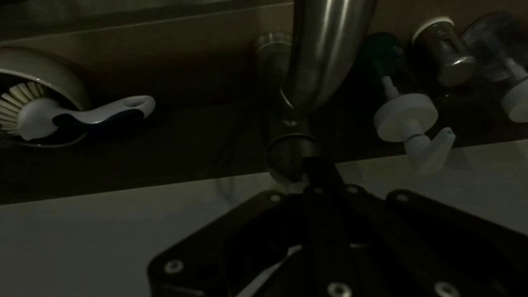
Range to the small shaker at (437,42)? Approximately 32.7 centimeters.
Along whichever side is longest, how long is the small shaker at (437,42)? Approximately 8.0 centimeters.
